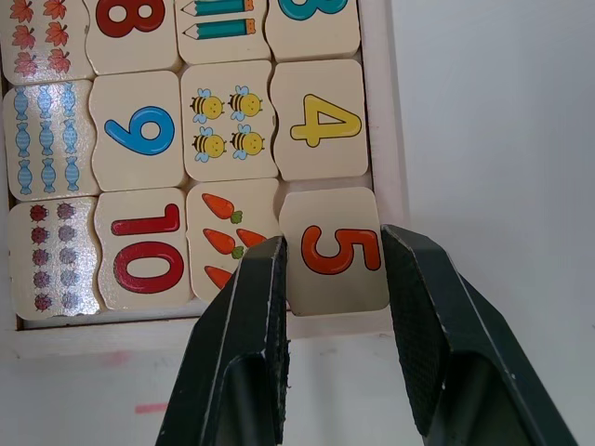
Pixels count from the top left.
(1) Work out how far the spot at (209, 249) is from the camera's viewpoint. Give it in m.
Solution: 0.109 m
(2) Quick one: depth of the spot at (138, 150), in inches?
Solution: 4.3 in
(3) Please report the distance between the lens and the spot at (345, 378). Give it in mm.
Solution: 111 mm
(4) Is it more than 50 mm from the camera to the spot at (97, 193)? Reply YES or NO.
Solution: YES
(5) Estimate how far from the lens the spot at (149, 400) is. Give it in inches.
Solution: 4.5 in
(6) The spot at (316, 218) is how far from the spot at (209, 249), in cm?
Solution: 3.4 cm
